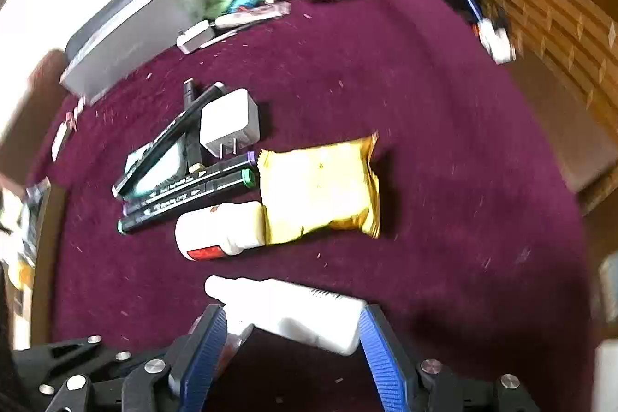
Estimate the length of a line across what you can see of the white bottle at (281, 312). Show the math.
Actual span ≈ 2.8 cm
Opposite edges: (276, 334), (289, 283)
Apparent span = √((289 − 276)² + (334 − 283)²) = 53 px
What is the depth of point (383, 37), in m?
0.22
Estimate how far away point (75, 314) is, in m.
0.25
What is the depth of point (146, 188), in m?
0.23
